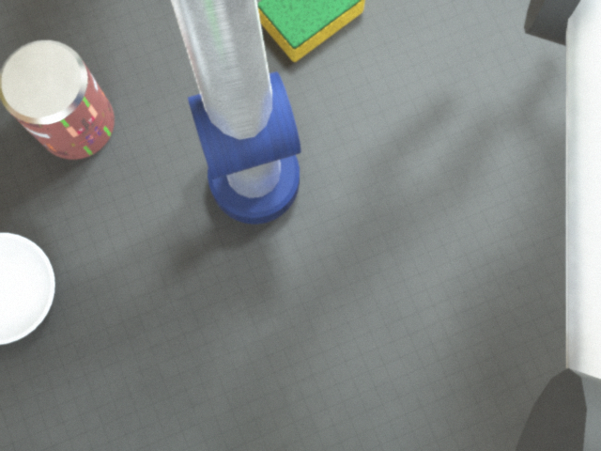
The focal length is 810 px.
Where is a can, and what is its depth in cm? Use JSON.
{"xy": [56, 99], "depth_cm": 66.4}
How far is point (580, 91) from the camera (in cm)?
39.3
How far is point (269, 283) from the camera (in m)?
0.745
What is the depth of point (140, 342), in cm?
73.3
